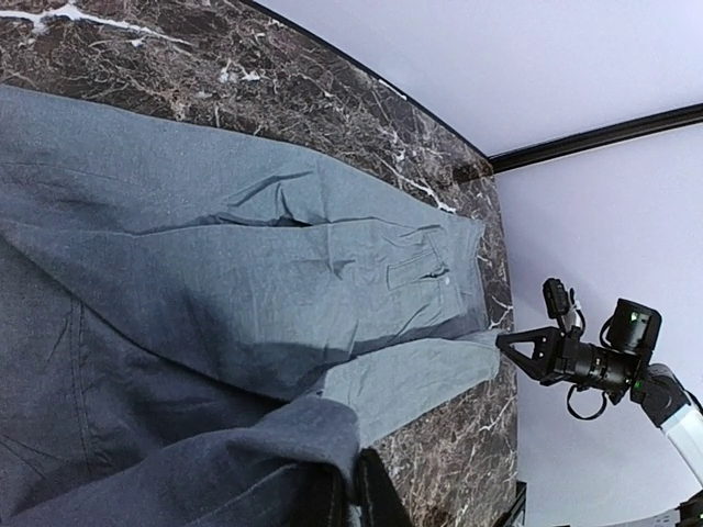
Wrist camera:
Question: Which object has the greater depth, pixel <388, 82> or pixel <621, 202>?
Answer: pixel <621, 202>

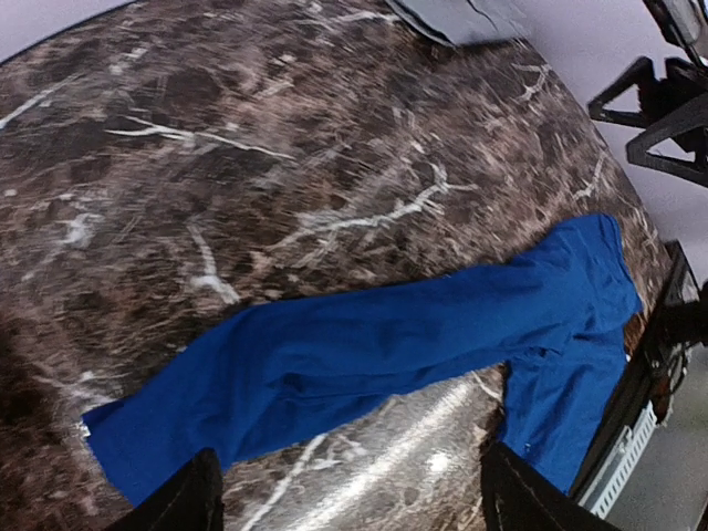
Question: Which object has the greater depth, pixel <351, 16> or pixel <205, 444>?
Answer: pixel <351, 16>

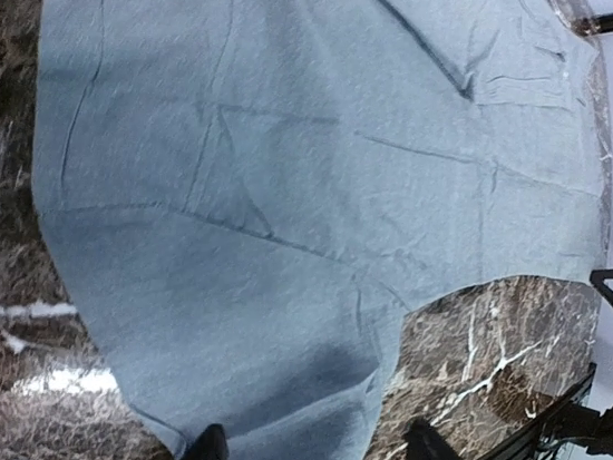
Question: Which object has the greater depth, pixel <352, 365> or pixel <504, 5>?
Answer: pixel <504, 5>

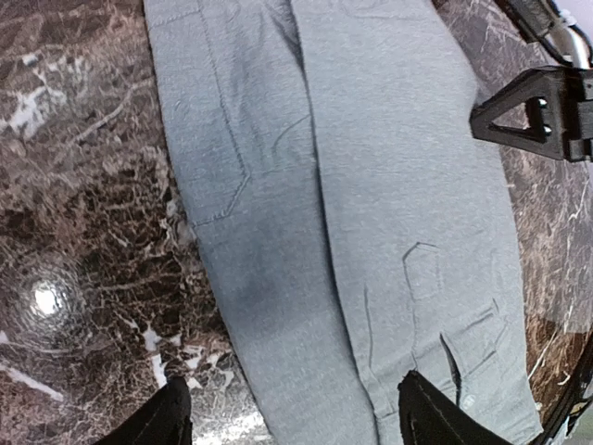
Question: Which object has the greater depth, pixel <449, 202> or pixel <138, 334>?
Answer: pixel <449, 202>

